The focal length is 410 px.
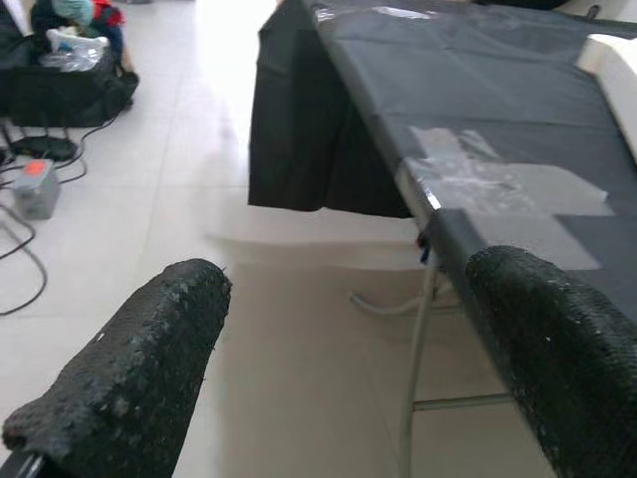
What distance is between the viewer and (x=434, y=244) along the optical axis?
0.223 meters

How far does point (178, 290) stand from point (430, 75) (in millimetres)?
389

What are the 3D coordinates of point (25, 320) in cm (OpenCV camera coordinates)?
(-64.6, 18.1, 89.6)

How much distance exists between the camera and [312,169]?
916 mm

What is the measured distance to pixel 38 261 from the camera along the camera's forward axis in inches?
40.78

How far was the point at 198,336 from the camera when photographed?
3.23 inches

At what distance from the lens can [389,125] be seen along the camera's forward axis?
1.012ft

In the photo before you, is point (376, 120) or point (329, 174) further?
point (329, 174)

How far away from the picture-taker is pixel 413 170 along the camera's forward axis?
0.855 ft

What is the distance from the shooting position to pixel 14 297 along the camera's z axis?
3.083ft

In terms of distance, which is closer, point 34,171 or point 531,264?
point 531,264

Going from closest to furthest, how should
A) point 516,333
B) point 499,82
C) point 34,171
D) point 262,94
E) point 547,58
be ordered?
point 516,333, point 499,82, point 547,58, point 262,94, point 34,171

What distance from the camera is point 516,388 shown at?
10.1 centimetres

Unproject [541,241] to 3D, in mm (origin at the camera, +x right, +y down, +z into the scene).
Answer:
(120, 2, 215)

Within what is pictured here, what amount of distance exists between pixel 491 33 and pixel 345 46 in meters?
0.257

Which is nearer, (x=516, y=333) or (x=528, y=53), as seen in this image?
(x=516, y=333)

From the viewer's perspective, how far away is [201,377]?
8.7 centimetres

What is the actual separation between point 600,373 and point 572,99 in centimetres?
42.8

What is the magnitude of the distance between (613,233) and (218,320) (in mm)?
236

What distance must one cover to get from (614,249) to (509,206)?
0.189 feet

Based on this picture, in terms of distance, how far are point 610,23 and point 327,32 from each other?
0.620 metres

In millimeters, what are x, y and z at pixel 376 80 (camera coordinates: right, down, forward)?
(54, -147, 374)

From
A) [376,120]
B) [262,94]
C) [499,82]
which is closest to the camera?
[376,120]
